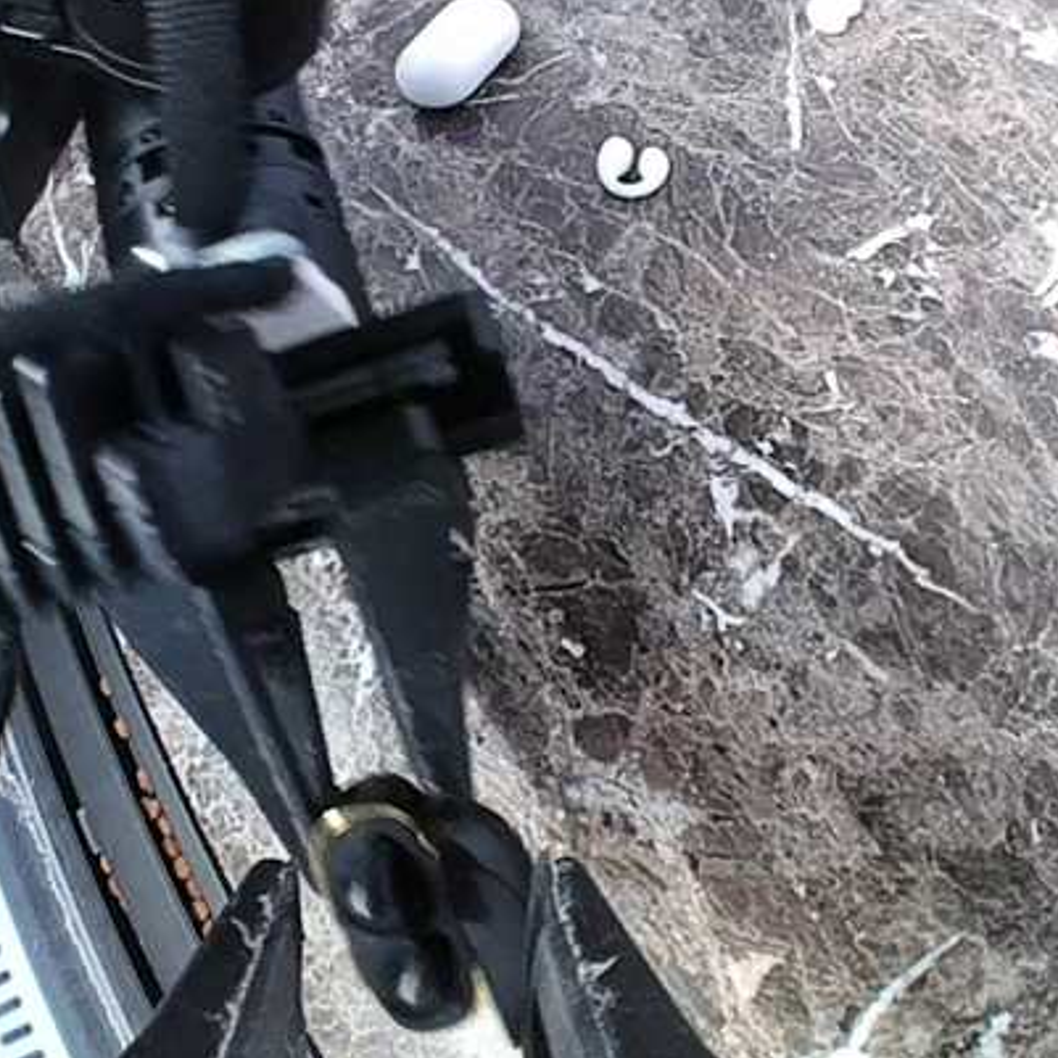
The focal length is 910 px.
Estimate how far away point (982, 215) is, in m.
0.282
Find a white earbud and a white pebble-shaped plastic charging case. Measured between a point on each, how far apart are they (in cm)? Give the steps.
White earbud: pixel (631, 175), depth ≈ 33.2 cm
White pebble-shaped plastic charging case: pixel (473, 30), depth ≈ 37.0 cm
Gap across the image ≈ 9.7 cm
Depth gap = 37.0 − 33.2 = 3.8 cm
Distance = √(gap across the image² + depth gap²) = √(9.7² + 3.8²) = 10.4 cm
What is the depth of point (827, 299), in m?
0.289
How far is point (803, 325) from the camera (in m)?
0.288
